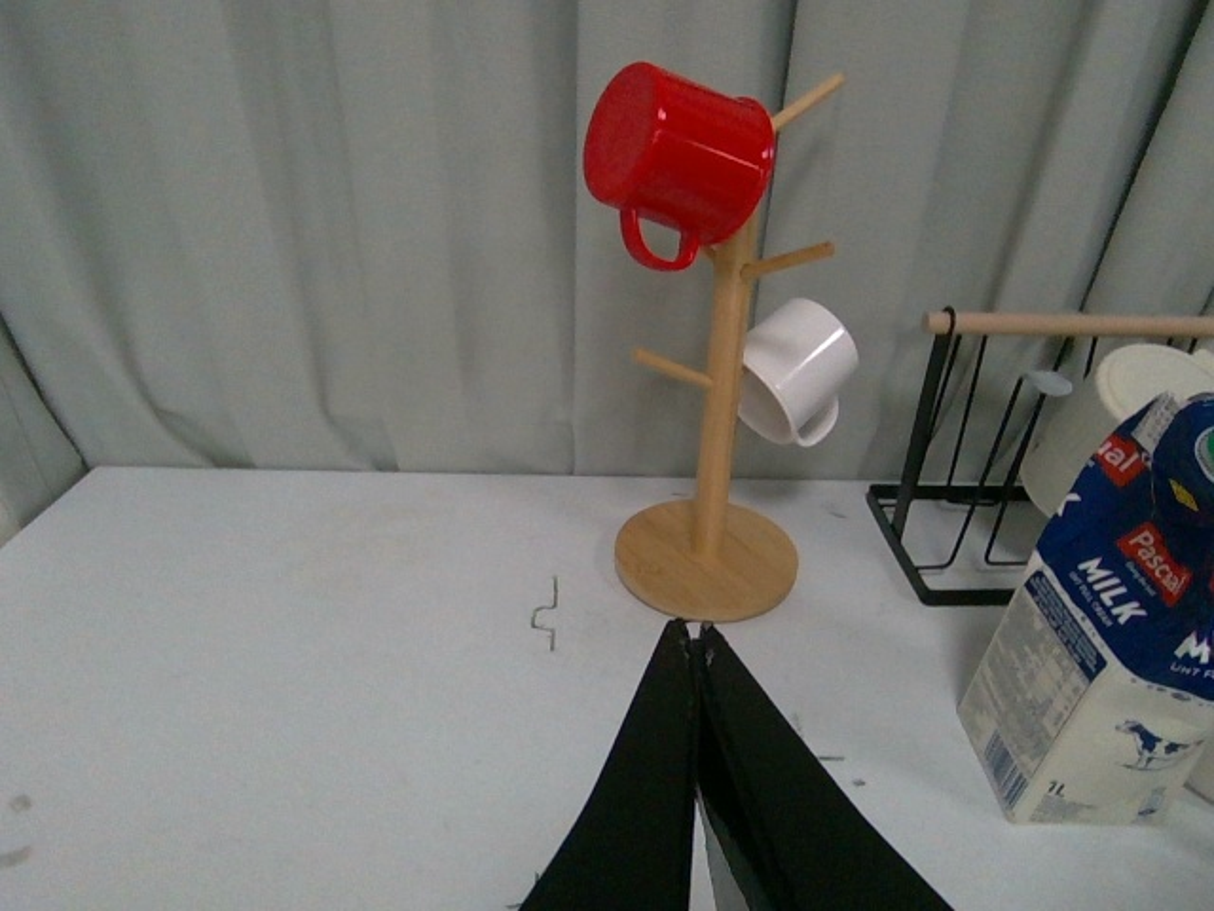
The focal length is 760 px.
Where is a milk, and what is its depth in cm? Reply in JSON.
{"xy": [1110, 625], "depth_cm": 31.1}
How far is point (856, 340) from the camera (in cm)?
53.8
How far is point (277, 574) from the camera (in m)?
0.52
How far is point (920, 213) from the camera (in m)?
0.48
